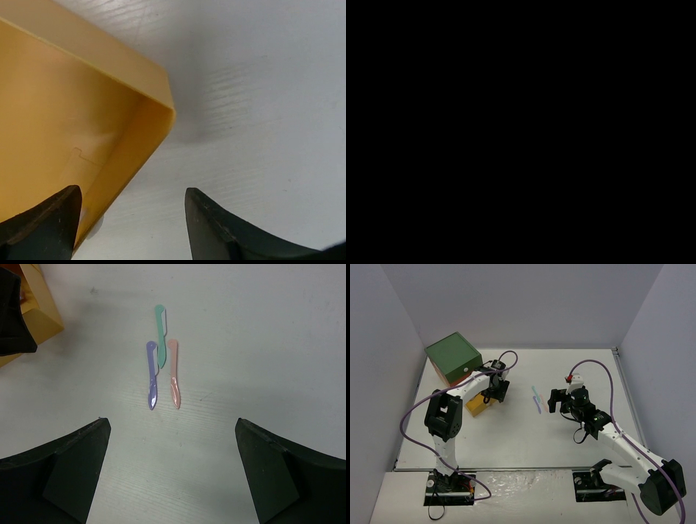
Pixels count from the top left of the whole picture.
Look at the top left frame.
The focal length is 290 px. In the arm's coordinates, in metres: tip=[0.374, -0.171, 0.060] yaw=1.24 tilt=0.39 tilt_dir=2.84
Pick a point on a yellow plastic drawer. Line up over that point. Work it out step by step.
Yellow plastic drawer: at (45, 125)
Spot straight below the gripper: (136, 159)
Gap right in the picture ≈ -0.054 m
Gap up in the picture ≈ 0.022 m
Picture right, in the arm's axes = (cos(yaw), sin(yaw)) = (cos(1.24), sin(1.24)) = (0.325, 0.946)
Picture up, in the arm's axes = (-sin(yaw), cos(yaw)) = (-0.946, 0.325)
Move = gap right × picture right + gap up × picture up = -0.054 × (0.325, 0.946) + 0.022 × (-0.946, 0.325) = (-0.038, -0.044) m
New position = tip + move = (0.374, -0.171) + (-0.038, -0.044) = (0.336, -0.215) m
Distance to move = √((-0.038)² + (-0.044)²) = 0.058 m
Lined up to begin with (within 0.02 m)? 0.058 ≥ 0.02, so no
